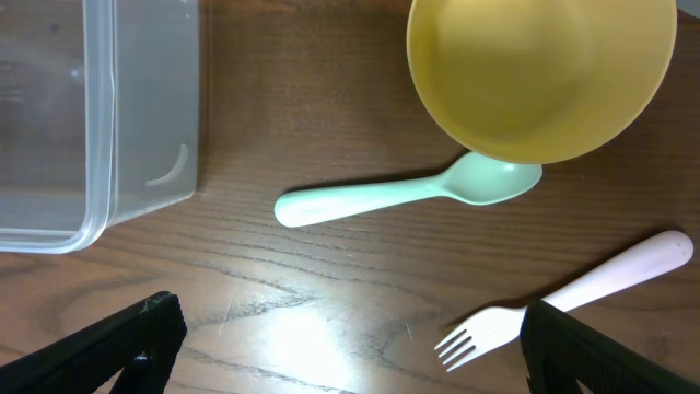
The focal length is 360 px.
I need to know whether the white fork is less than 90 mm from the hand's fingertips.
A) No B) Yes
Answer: A)
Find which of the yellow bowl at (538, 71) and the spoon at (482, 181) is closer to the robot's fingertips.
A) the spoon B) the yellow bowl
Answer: A)
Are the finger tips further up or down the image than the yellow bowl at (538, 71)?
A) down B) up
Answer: A)
